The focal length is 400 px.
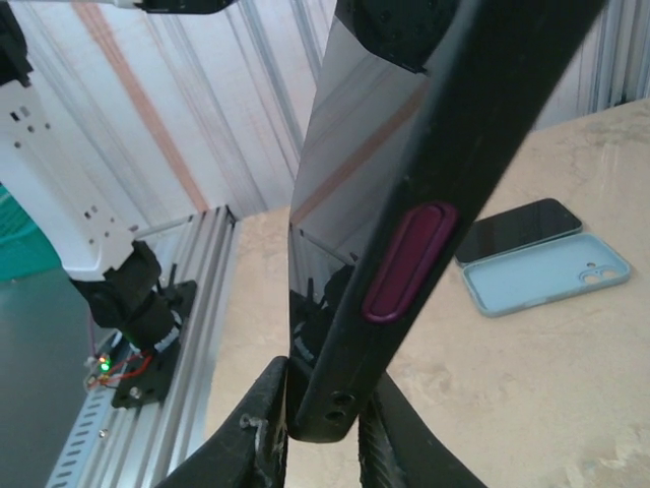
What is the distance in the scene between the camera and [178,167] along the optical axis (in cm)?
74.1

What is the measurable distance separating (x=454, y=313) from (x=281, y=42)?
1.572 ft

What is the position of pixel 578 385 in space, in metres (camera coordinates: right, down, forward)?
(0.215, 0.121, 0.334)

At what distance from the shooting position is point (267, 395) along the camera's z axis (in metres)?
0.079

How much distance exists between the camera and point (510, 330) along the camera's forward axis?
39.2 centimetres

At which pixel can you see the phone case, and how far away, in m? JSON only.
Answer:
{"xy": [540, 276], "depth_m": 0.424}

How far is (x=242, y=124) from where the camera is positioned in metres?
0.697

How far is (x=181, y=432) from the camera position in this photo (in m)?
0.421

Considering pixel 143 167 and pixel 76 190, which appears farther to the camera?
pixel 143 167

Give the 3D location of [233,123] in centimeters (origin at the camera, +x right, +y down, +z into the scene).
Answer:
(-15.6, -20.5, 69.5)

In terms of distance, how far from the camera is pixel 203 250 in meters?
0.688

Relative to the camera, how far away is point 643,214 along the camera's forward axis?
454 millimetres

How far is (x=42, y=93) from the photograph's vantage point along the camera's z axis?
65.0 centimetres

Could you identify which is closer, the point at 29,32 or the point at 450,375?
the point at 450,375

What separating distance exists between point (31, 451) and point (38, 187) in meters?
0.318

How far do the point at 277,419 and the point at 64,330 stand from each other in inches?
26.94

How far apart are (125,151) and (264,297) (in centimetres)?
40.3

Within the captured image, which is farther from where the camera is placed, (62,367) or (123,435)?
(62,367)
